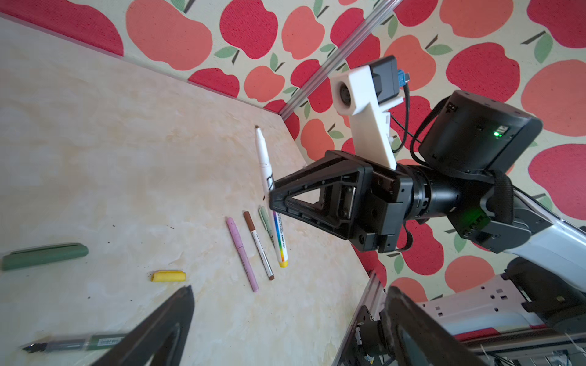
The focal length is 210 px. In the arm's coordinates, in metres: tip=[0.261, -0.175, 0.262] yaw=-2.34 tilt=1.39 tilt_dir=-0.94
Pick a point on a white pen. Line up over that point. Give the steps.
White pen: pixel (277, 226)
Where the gripper would land: below the picture
Error right in the picture ≈ 0.030 m
Error up in the picture ≈ 0.078 m
Picture right, in the arm's axes = (cos(yaw), sin(yaw)) = (cos(-2.34), sin(-2.34)) = (-0.696, -0.718)
Picture up, in the arm's axes = (-sin(yaw), cos(yaw)) = (0.718, -0.696)
Move = error right · picture right + error up · picture up = 0.030 · (-0.696, -0.718) + 0.078 · (0.718, -0.696) = (0.035, -0.076) m
Target = tip + move = (0.261, -0.175) + (0.035, -0.076) = (0.296, -0.251) m
Length of the move = √(0.035² + (-0.076)²) = 0.084 m
Lined up before moving (within 0.02 m)? 0.084 ≥ 0.02, so no
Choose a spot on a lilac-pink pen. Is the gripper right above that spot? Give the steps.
Lilac-pink pen: pixel (233, 227)
Where the gripper would land: below the picture
Error right in the picture ≈ 0.078 m
Error up in the picture ≈ 0.209 m
Picture right, in the arm's axes = (cos(yaw), sin(yaw)) = (cos(-2.34), sin(-2.34)) = (-0.696, -0.718)
Picture up, in the arm's axes = (-sin(yaw), cos(yaw)) = (0.718, -0.696)
Move = error right · picture right + error up · picture up = 0.078 · (-0.696, -0.718) + 0.209 · (0.718, -0.696) = (0.096, -0.201) m
Target = tip + move = (0.261, -0.175) + (0.096, -0.201) = (0.357, -0.376) m
Length of the move = √(0.096² + (-0.201)²) = 0.223 m
Lined up (within 0.02 m)? 0.223 ≥ 0.02, so no
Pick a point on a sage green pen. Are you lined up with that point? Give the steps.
Sage green pen: pixel (261, 214)
Where the gripper would land: below the picture
Error right in the picture ≈ 0.143 m
Error up in the picture ≈ 0.281 m
Picture right, in the arm's axes = (cos(yaw), sin(yaw)) = (cos(-2.34), sin(-2.34)) = (-0.696, -0.718)
Picture up, in the arm's axes = (-sin(yaw), cos(yaw)) = (0.718, -0.696)
Move = error right · picture right + error up · picture up = 0.143 · (-0.696, -0.718) + 0.281 · (0.718, -0.696) = (0.102, -0.298) m
Target = tip + move = (0.261, -0.175) + (0.102, -0.298) = (0.363, -0.473) m
Length of the move = √(0.102² + (-0.298)²) = 0.315 m
Lined up (within 0.02 m)? 0.315 ≥ 0.02, so no
